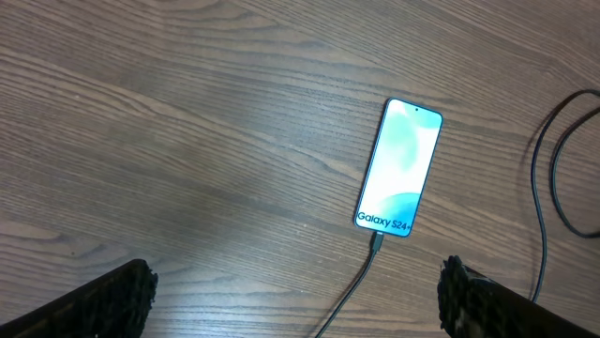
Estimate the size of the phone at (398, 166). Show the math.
Actual size ≈ 15.5 cm
Endpoints: (380, 231), (416, 106)
Size in pixels = √((416 - 380)² + (231 - 106)²) = 130 px
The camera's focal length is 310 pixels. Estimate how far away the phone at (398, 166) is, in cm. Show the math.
Depth = focal length × actual size / size in pixels = 310 × 15.5 / 130 = 37.0 cm
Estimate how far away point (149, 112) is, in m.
0.316
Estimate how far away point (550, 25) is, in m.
0.395
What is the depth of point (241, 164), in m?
0.338
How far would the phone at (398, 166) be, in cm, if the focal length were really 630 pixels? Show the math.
Depth = focal length × actual size / size in pixels = 630 × 15.5 / 130 = 75.1 cm
